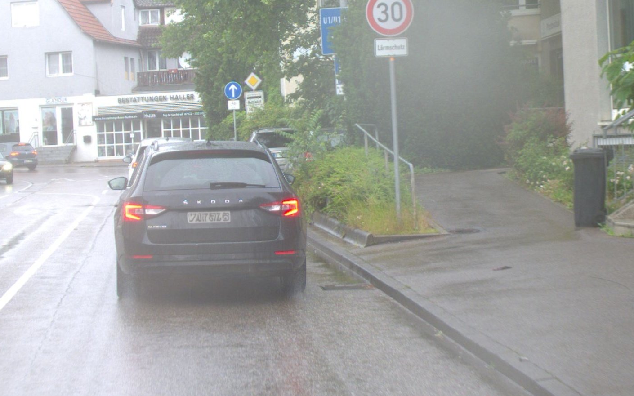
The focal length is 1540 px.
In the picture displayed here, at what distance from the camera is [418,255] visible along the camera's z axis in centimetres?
1777

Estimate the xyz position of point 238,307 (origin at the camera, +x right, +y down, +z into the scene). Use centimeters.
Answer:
(-71, 98, 1393)

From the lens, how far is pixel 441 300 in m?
13.4

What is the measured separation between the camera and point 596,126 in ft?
81.4

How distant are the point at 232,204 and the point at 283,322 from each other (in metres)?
1.13

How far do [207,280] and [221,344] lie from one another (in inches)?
78.2

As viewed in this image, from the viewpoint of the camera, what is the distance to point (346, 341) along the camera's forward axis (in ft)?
43.5

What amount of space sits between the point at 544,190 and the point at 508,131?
475cm

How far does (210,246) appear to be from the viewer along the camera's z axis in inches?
521

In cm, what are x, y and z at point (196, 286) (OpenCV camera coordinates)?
(-104, 76, 1335)

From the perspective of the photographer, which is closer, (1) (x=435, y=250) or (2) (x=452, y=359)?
(2) (x=452, y=359)

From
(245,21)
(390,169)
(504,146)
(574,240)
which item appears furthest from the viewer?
(245,21)

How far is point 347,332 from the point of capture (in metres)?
12.2

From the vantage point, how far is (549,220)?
1963 centimetres

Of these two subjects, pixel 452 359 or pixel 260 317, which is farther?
pixel 260 317

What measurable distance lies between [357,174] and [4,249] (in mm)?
5316

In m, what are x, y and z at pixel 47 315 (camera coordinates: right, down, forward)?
(-2.45, 1.06, 14.00)

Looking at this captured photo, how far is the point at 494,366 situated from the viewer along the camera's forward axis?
10.4m

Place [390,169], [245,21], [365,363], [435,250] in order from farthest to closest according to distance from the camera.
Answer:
[245,21] → [390,169] → [435,250] → [365,363]

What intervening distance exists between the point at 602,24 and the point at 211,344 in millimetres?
14456

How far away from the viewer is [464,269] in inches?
612

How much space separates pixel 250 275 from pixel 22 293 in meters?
3.66

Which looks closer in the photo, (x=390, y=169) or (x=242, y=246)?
(x=242, y=246)
